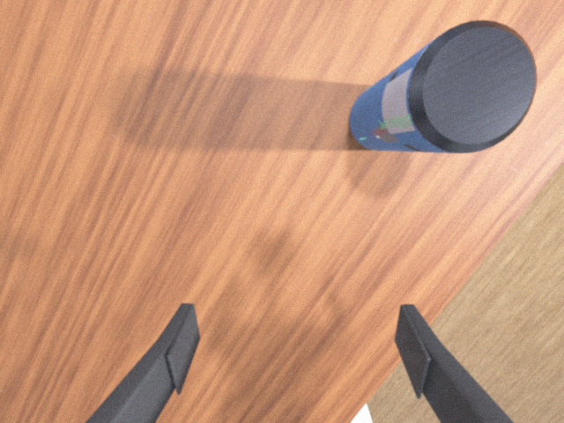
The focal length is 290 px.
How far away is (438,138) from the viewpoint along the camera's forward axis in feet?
0.410

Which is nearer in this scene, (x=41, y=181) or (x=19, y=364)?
(x=41, y=181)

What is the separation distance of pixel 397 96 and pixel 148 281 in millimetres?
271

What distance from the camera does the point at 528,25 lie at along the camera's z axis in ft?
0.760

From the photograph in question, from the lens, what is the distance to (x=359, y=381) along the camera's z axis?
307 mm

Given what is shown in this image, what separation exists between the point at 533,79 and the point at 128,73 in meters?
0.275

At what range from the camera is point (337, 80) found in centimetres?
24.4

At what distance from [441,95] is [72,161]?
0.295 meters

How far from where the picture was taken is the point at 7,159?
0.265m

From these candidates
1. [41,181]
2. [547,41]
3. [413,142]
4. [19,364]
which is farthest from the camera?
[19,364]

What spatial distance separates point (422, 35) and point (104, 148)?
289 mm

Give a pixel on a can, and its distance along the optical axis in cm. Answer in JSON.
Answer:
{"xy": [450, 93], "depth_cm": 12.0}

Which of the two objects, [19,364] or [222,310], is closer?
[222,310]

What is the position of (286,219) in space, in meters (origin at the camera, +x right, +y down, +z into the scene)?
(0.005, 0.008, 0.271)

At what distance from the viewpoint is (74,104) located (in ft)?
0.831

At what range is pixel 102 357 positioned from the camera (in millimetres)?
309

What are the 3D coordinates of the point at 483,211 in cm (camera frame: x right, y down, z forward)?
(18.5, 0.0, 26.5)

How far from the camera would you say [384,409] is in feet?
3.659
